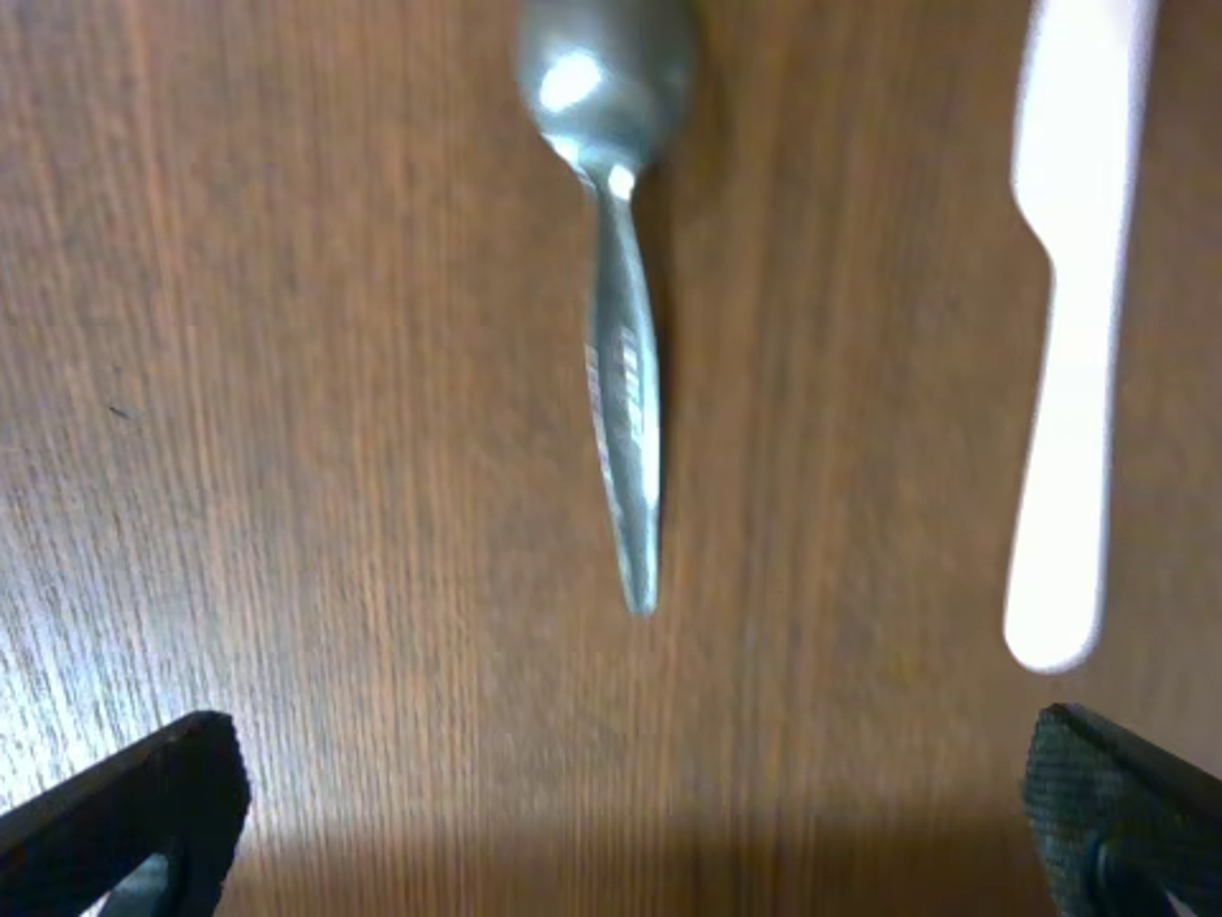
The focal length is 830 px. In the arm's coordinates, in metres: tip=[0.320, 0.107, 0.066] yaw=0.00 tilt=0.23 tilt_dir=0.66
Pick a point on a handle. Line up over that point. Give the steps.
Handle: at (625, 370)
Spot straight below the gripper: (568, 506)
Gap right in the picture ≈ 0.011 m
Gap up in the picture ≈ 0.028 m
Picture right, in the arm's axes = (cos(yaw), sin(yaw)) = (cos(0.00), sin(0.00)) = (1.000, 0.000)
Picture up, in the arm's axes = (-sin(yaw), cos(yaw)) = (0.000, 1.000)
Move = gap right × picture right + gap up × picture up = 0.011 × (1.000, 0.000) + 0.028 × (0.000, 1.000) = (0.011, 0.028) m
Target = tip + move = (0.320, 0.107) + (0.011, 0.028) = (0.331, 0.135) m
Distance to move = √(0.011² + 0.028²) = 0.030 m
Lined up before the move (within 0.02 m)? 0.030 ≥ 0.02, so no
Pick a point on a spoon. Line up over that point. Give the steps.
Spoon: at (607, 49)
Spot straight below the gripper: (568, 506)
Gap right in the picture ≈ 0.005 m
Gap up in the picture ≈ 0.082 m
Picture right, in the arm's axes = (cos(yaw), sin(yaw)) = (cos(0.00), sin(0.00)) = (1.000, 0.000)
Picture up, in the arm's axes = (-sin(yaw), cos(yaw)) = (0.000, 1.000)
Move = gap right × picture right + gap up × picture up = 0.005 × (1.000, 0.000) + 0.082 × (0.000, 1.000) = (0.005, 0.082) m
Target = tip + move = (0.320, 0.107) + (0.005, 0.082) = (0.325, 0.189) m
Distance to move = √(0.005² + 0.082²) = 0.082 m
Lined up before the move (within 0.02 m)? 0.082 ≥ 0.02, so no
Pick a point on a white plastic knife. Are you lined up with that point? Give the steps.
White plastic knife: at (1083, 87)
Spot straight below the gripper: (568, 506)
Gap right in the picture ≈ 0.100 m
Gap up in the picture ≈ 0.082 m
Picture right, in the arm's axes = (cos(yaw), sin(yaw)) = (cos(0.00), sin(0.00)) = (1.000, 0.000)
Picture up, in the arm's axes = (-sin(yaw), cos(yaw)) = (0.000, 1.000)
Move = gap right × picture right + gap up × picture up = 0.100 × (1.000, 0.000) + 0.082 × (0.000, 1.000) = (0.100, 0.082) m
Target = tip + move = (0.320, 0.107) + (0.100, 0.082) = (0.420, 0.189) m
Distance to move = √(0.100² + 0.082²) = 0.129 m
Lined up (within 0.02 m)? 0.129 ≥ 0.02, so no
